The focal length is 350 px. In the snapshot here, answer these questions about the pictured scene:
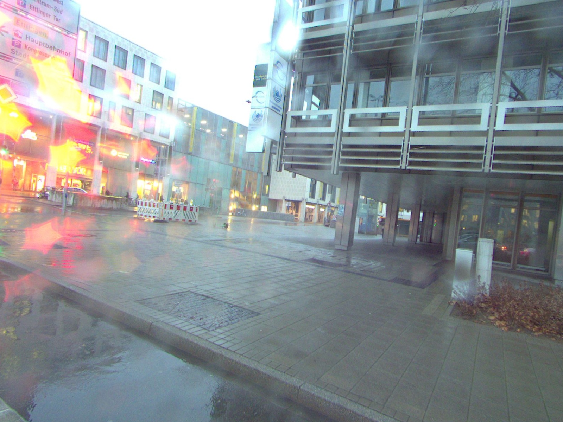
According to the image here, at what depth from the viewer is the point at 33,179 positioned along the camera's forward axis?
170ft

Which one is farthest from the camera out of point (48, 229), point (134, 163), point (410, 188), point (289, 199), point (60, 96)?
point (289, 199)

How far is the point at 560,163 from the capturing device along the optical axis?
362 inches

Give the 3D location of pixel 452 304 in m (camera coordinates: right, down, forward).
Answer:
(3.33, 1.74, 6.52)

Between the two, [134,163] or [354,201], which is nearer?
[354,201]

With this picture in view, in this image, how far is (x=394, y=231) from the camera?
20.2 m

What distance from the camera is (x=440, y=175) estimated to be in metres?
11.8

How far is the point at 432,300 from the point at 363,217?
1441 inches

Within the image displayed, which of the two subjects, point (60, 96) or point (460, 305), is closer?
point (460, 305)

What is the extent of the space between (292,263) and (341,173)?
637 cm

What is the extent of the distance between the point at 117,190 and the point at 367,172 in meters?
47.0

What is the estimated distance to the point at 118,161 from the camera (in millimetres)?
51895

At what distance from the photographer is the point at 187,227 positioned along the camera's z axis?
2060cm

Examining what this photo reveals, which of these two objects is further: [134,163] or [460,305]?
[134,163]

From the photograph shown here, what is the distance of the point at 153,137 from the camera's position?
171ft

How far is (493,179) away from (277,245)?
7.96 metres

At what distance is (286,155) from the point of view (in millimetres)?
13850

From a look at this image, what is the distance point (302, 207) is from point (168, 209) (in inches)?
2218

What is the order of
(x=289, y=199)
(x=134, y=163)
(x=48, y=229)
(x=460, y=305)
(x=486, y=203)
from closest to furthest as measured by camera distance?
(x=460, y=305), (x=48, y=229), (x=486, y=203), (x=134, y=163), (x=289, y=199)

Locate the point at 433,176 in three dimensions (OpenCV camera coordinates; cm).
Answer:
(545, -121, 1216)

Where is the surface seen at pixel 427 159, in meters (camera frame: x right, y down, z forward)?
(4.77, -1.63, 11.13)

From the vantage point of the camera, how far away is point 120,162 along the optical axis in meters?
52.2

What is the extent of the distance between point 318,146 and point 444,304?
9182mm
